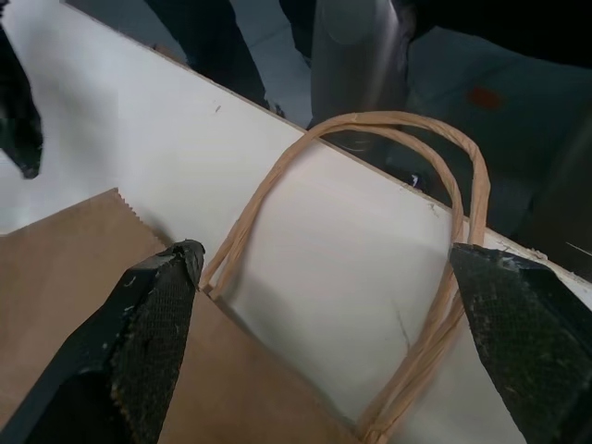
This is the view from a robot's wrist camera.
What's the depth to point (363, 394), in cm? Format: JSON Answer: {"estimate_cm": 12.9}
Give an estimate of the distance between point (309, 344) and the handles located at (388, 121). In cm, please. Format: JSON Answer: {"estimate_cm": 9.0}
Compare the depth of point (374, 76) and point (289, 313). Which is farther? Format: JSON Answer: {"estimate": "point (374, 76)"}
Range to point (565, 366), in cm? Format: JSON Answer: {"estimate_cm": 6.1}
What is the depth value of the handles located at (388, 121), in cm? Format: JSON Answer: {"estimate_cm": 13.5}
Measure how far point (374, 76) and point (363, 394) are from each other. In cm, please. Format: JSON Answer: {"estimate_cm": 27.9}
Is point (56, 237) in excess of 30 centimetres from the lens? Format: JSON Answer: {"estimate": false}
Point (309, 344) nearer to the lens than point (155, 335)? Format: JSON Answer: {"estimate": false}
